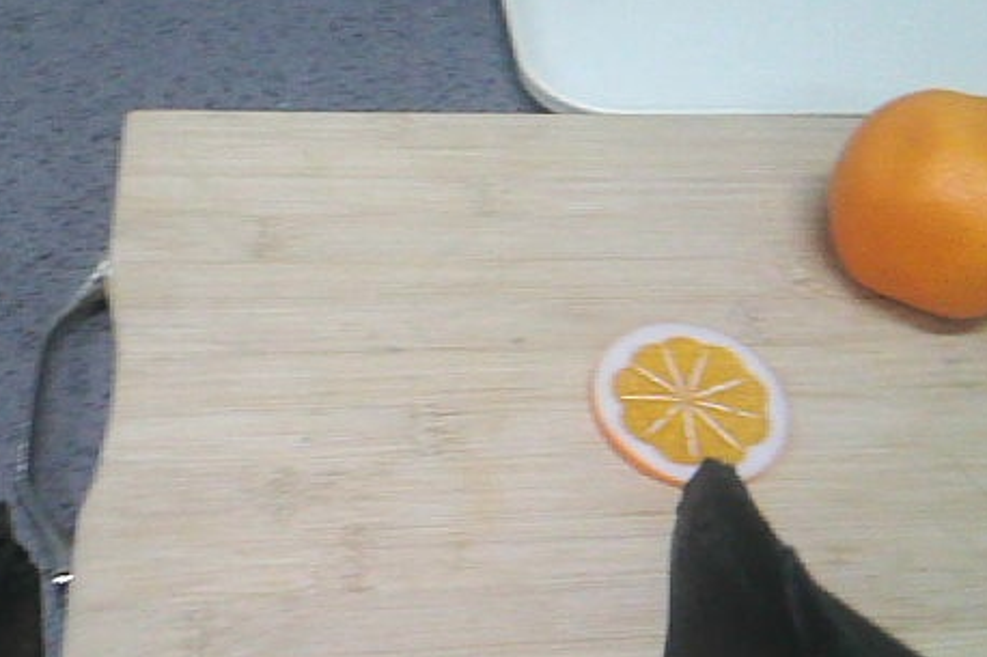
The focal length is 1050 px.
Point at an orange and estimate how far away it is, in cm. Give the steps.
Location: (951, 182)
Opposite edges: (948, 91), (948, 315)
Size in the image = 315 − 91 = 224 px
Physical size ≈ 6.9 cm
Distance = focal length × physical size / size in the image = 1050 × 6.9 / 224 = 32.3 cm
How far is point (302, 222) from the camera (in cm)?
34.6
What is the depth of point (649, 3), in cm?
46.3
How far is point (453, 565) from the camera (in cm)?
27.6
